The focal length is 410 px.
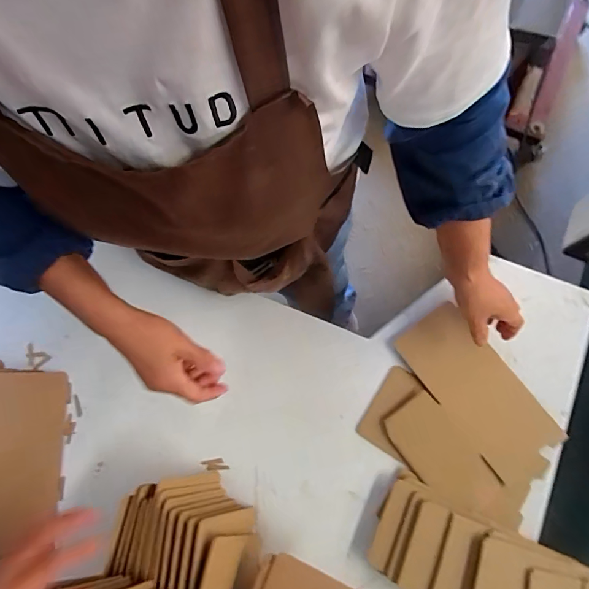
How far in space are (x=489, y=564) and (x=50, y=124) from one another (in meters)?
0.621

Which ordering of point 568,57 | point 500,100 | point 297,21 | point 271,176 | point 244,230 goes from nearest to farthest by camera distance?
point 297,21 → point 271,176 → point 244,230 → point 500,100 → point 568,57

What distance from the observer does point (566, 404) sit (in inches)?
22.18

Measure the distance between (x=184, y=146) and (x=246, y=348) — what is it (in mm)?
428

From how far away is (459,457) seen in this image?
54.6 cm

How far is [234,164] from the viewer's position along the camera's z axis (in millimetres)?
255

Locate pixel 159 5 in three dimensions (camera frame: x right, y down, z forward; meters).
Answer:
(-0.059, -0.127, 0.181)

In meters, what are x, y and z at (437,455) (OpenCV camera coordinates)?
(0.191, 0.215, 0.548)

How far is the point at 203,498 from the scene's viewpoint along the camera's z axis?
564 mm

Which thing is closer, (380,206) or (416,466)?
(416,466)

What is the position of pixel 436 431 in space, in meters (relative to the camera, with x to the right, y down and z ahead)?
(0.193, 0.186, 0.557)

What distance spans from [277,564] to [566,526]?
382 millimetres

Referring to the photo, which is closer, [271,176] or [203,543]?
[271,176]

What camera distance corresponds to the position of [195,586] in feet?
1.481

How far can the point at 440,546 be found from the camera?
50.9 cm

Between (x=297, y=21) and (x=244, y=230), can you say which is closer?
(x=297, y=21)

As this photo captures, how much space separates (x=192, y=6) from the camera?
182 millimetres

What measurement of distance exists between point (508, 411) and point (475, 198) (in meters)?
0.308

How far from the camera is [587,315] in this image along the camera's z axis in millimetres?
592

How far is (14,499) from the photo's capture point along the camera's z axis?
55.2 cm

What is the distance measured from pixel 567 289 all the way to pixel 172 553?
2.084 ft

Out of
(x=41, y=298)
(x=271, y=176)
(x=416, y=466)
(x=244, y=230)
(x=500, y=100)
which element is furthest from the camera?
(x=41, y=298)

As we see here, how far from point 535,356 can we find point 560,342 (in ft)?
0.140
